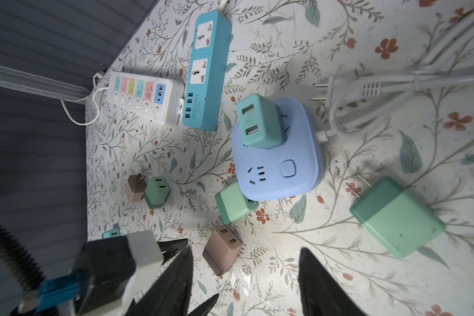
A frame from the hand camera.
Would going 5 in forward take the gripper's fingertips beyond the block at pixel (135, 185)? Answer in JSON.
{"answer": false}
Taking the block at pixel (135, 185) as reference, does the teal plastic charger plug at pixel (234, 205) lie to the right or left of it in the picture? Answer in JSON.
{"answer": "right"}
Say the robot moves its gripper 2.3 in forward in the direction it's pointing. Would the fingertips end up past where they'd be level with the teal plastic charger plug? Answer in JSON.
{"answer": false}
